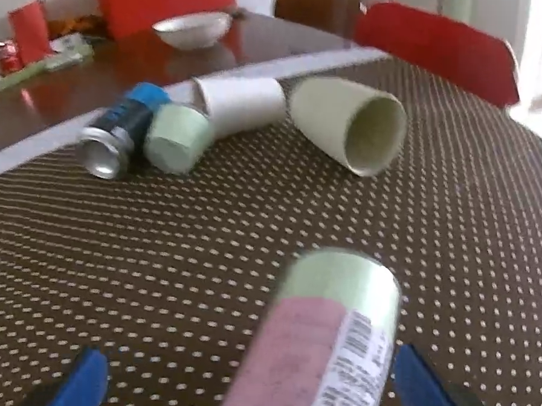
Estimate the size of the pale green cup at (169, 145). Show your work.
Actual size ≈ 7.1 cm
Endpoints: (153, 166), (198, 110)
Apparent size = √((198 - 153)² + (166 - 110)²) = 72 px
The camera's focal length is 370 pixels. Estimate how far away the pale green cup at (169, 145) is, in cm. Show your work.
Depth = focal length × actual size / apparent size = 370 × 7.1 / 72 = 36.5 cm
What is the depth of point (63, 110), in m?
0.560
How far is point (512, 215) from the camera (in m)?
0.287
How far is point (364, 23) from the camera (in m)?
0.784
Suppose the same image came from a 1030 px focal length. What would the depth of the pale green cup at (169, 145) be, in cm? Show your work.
Depth = focal length × actual size / apparent size = 1030 × 7.1 / 72 = 101.6 cm
